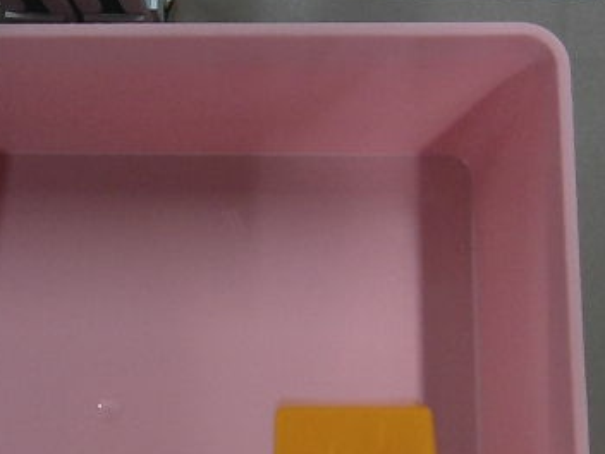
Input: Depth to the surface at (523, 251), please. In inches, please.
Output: 10.8 in.
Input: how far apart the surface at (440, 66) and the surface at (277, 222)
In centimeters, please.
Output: 10.5 cm.
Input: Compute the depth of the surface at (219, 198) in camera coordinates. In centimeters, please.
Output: 34.5 cm.
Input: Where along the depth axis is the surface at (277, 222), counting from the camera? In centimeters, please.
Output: 34.1 cm.
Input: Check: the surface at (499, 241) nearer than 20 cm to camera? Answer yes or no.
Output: No.
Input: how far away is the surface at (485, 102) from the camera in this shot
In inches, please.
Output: 11.6 in.
